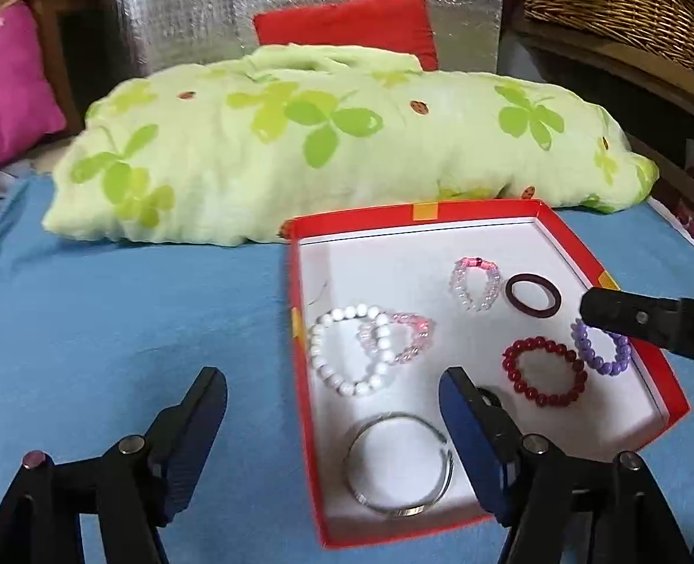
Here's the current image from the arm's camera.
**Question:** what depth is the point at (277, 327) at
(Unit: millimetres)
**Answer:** 267

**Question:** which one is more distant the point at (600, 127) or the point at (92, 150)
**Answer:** point at (600, 127)

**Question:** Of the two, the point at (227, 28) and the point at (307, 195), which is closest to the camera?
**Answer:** point at (307, 195)

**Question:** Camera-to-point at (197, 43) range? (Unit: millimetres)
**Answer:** 697

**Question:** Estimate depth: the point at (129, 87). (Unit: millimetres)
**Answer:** 366

